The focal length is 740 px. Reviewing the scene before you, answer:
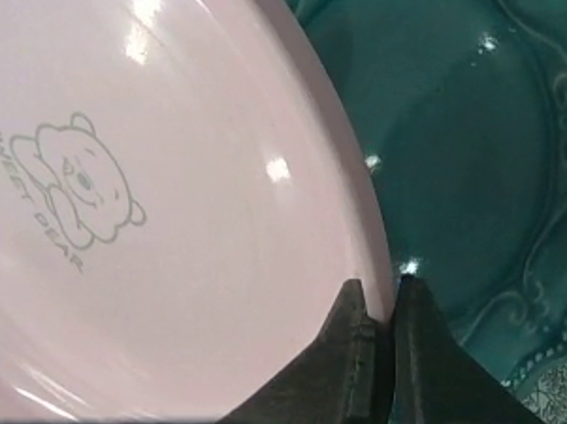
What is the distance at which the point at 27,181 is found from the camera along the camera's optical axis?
20.2cm

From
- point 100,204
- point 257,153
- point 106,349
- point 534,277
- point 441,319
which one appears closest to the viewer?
point 441,319

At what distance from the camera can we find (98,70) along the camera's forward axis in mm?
166

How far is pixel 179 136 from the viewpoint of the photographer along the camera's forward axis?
16.1cm

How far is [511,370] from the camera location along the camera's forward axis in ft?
0.779

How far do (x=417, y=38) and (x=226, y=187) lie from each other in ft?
0.460

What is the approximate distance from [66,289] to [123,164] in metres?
0.053

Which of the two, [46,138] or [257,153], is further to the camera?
[46,138]

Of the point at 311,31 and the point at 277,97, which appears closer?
the point at 277,97

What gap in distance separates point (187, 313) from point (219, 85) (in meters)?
0.065

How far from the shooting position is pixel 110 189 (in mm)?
183

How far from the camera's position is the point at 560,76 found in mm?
224

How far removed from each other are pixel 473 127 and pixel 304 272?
0.419 ft

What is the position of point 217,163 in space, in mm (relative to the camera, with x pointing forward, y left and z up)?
(157, 13, 10)

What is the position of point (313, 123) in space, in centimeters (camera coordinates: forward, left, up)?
(10.8, -0.5, 1.3)

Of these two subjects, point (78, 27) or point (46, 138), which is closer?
point (78, 27)

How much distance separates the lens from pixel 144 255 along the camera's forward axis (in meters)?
0.187

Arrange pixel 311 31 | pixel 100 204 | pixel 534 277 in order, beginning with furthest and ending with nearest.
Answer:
pixel 311 31
pixel 534 277
pixel 100 204

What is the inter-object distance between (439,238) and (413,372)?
0.183 m

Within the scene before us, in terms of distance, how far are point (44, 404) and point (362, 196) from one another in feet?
0.501

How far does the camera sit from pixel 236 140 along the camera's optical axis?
0.149m

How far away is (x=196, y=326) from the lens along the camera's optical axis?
186 millimetres

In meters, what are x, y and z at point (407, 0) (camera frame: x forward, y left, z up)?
(0.271, -0.046, 0.079)
